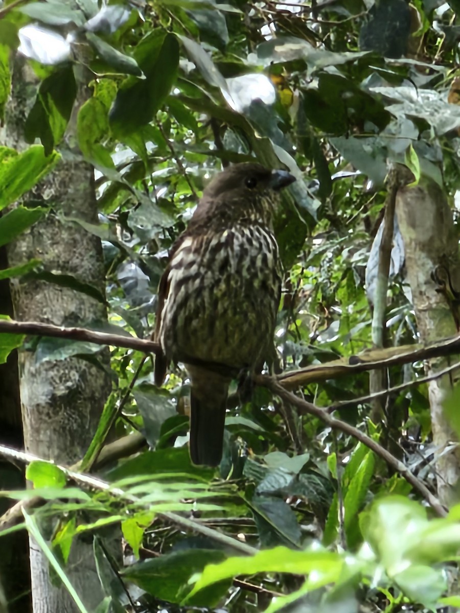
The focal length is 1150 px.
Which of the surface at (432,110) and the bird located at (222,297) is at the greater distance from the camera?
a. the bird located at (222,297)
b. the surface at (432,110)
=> a. the bird located at (222,297)
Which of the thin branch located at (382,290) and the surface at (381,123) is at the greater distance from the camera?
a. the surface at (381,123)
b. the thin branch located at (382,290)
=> b. the thin branch located at (382,290)
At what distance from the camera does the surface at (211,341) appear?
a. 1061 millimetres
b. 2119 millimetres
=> a. 1061 millimetres
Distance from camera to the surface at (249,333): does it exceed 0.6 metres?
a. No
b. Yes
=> b. Yes
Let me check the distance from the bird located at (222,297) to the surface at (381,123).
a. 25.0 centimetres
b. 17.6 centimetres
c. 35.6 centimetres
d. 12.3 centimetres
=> a. 25.0 centimetres
